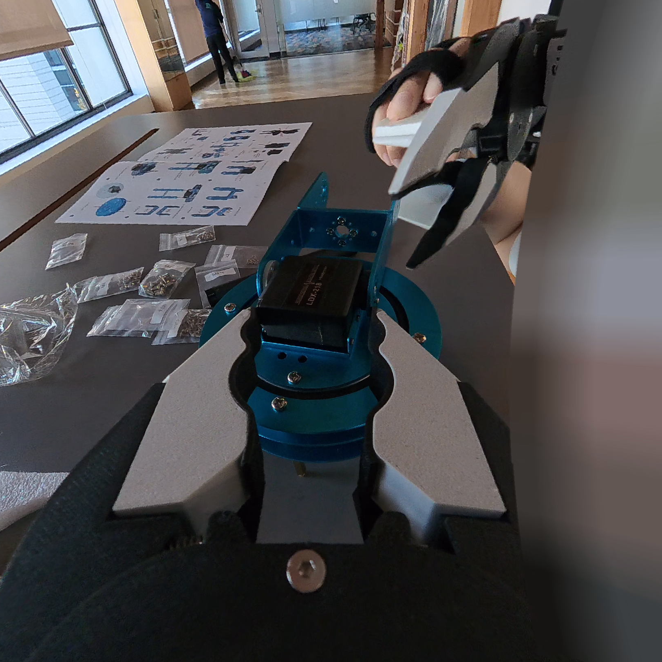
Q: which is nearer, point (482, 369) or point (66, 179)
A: Point (482, 369).
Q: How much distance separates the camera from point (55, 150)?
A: Approx. 3609 mm.
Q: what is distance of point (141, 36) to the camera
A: Approx. 4863 mm.
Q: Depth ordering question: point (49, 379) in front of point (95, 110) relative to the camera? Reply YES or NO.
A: YES.
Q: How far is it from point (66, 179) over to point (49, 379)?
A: Approx. 504 mm.
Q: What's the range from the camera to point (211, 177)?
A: Approx. 496 mm.
